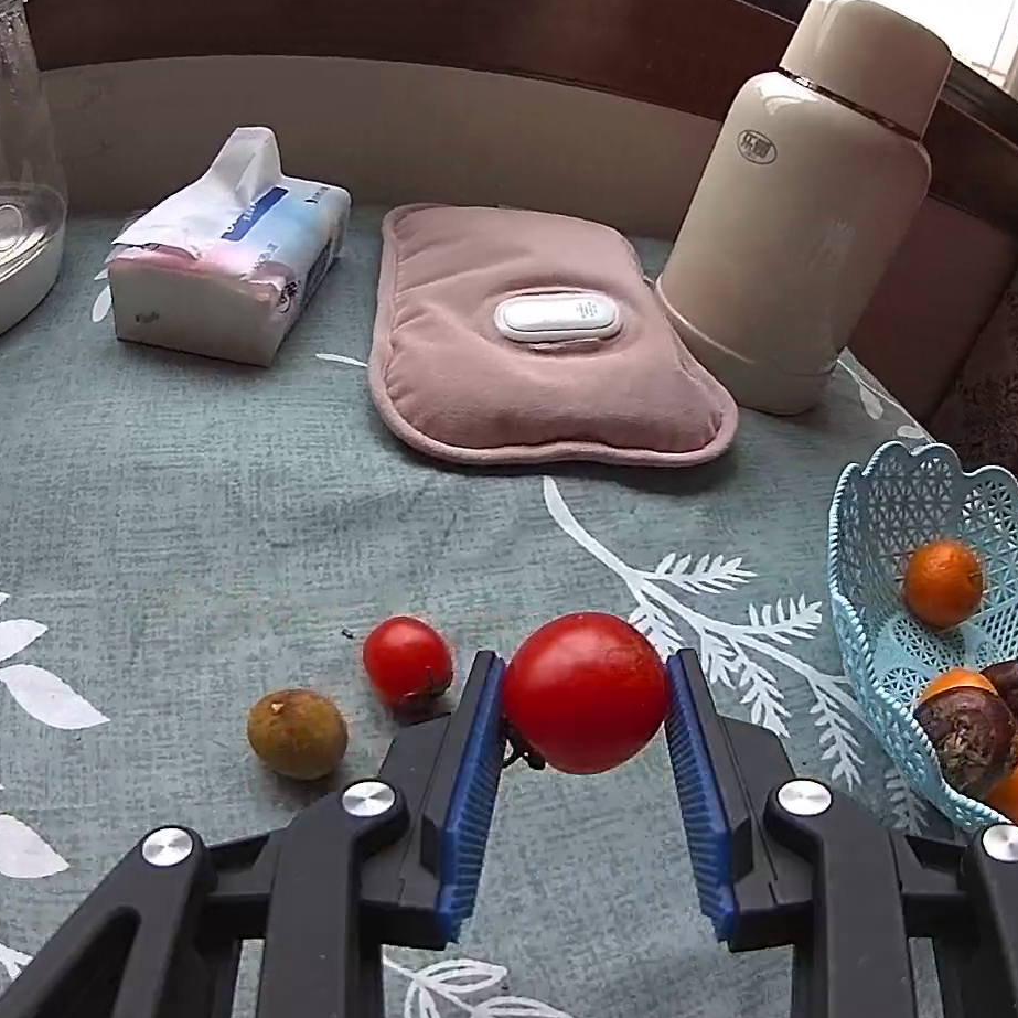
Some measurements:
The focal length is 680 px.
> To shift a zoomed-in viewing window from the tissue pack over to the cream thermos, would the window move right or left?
Right
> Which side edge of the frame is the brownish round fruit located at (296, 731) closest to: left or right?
Left
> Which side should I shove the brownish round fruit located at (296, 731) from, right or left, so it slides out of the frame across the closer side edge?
Right
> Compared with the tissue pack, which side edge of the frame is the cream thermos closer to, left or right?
Right
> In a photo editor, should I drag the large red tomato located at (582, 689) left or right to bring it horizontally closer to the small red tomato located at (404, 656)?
Left
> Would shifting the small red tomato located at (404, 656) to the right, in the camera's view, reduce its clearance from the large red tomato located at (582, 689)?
Yes
